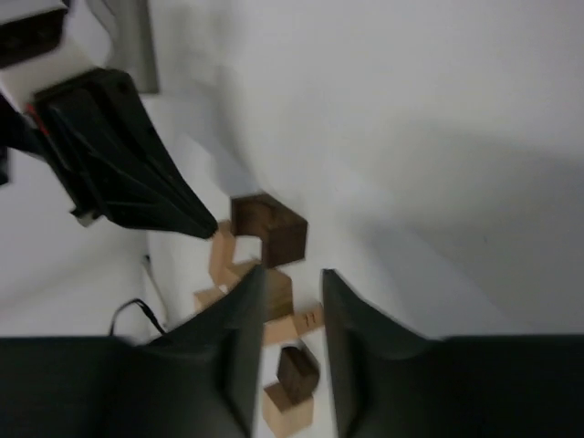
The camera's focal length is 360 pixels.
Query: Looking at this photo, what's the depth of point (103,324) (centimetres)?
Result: 92.2 centimetres
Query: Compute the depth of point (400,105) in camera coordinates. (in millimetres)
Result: 154 millimetres
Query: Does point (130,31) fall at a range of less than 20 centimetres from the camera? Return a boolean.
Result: false
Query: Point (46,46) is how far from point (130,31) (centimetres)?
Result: 31.6 centimetres
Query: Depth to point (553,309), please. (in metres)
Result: 0.116 metres
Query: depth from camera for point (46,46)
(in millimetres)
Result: 212 millimetres
